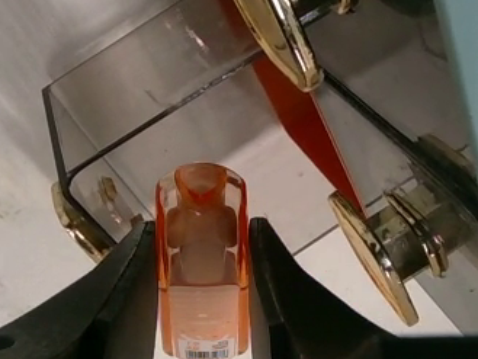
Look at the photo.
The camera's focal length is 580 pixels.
Operator: How much space is there between your fingertips and the orange bottle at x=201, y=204 in inches?
Robot: Roughly 0.6 inches
Operator: Relative to where the hand is now, is the small knob at x=407, y=237 left or right?
Robot: Right
